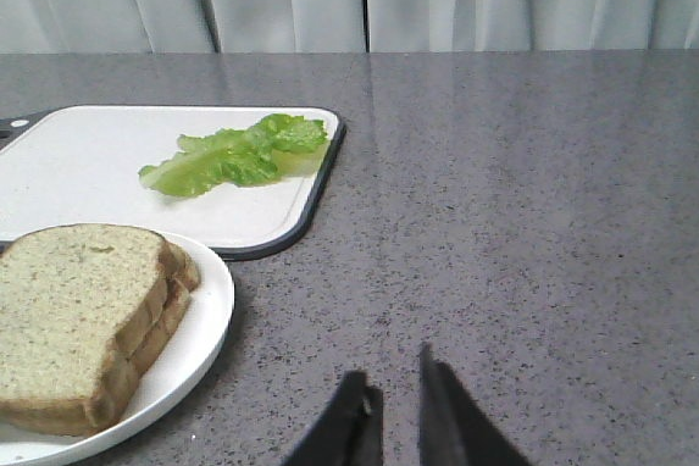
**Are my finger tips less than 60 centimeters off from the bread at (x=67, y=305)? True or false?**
True.

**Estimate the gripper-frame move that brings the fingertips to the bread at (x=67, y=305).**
Left 17.3 centimeters / down 7.0 centimeters / forward 19.0 centimeters.

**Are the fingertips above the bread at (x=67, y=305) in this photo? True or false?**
False.

